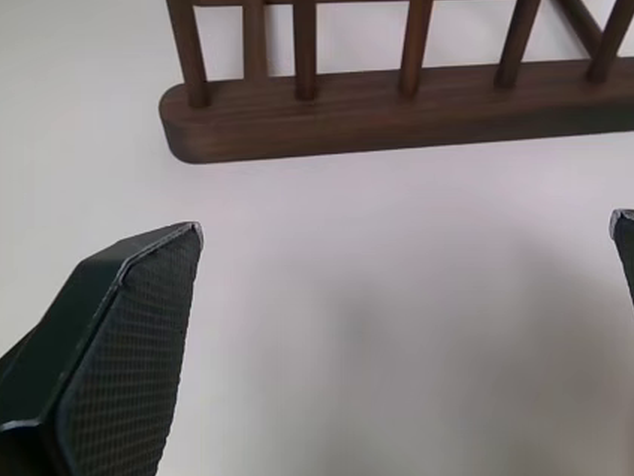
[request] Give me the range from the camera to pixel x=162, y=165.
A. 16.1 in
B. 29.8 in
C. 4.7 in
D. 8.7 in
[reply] D. 8.7 in
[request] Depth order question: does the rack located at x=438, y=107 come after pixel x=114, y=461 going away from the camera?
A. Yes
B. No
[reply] A. Yes
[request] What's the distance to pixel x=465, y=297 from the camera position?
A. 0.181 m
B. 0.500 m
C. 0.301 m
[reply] A. 0.181 m
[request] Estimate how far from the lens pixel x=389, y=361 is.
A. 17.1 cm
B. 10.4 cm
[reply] A. 17.1 cm
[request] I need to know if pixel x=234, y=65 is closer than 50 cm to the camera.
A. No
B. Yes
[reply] B. Yes
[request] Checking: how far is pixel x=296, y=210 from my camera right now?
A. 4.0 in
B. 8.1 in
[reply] B. 8.1 in
